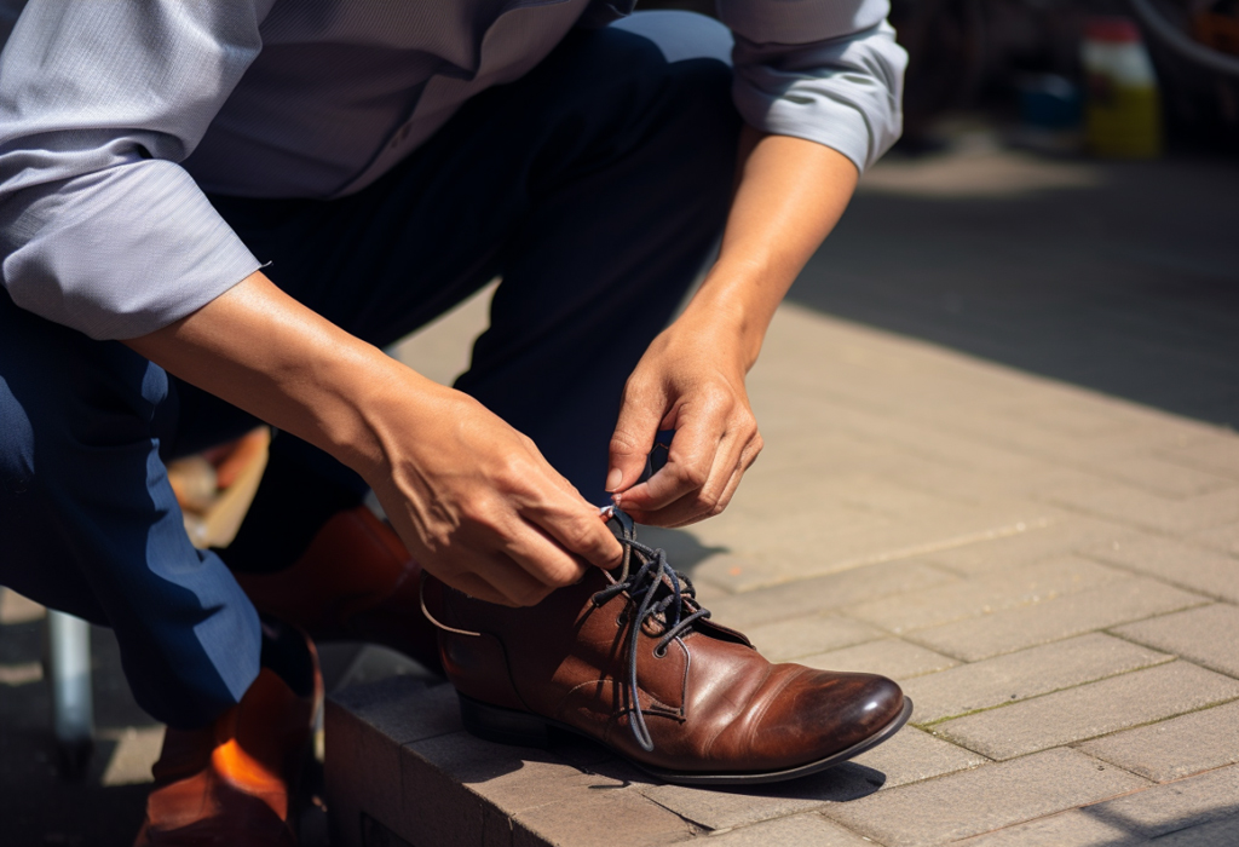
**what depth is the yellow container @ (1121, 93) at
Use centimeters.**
It's about 378.6 centimeters away.

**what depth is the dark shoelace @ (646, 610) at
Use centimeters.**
It's about 102.7 centimeters away.

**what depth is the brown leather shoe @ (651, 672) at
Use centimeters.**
It's about 103.0 centimeters away.

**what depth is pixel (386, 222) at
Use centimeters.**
It's about 122.4 centimeters away.

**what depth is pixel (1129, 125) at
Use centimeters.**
It's about 377.9 centimeters away.

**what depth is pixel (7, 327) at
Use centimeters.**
It's about 103.1 centimeters away.

